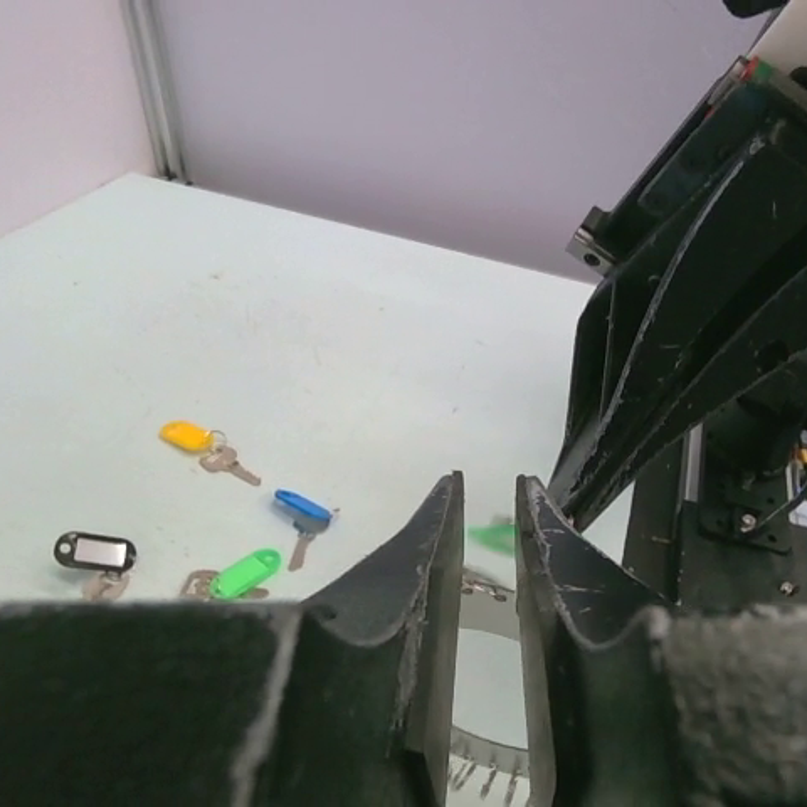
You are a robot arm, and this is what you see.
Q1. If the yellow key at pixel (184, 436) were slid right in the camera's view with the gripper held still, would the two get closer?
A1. yes

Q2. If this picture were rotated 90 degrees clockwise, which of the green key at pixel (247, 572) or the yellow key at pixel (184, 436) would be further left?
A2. the green key

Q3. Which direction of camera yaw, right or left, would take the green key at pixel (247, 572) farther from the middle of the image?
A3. right

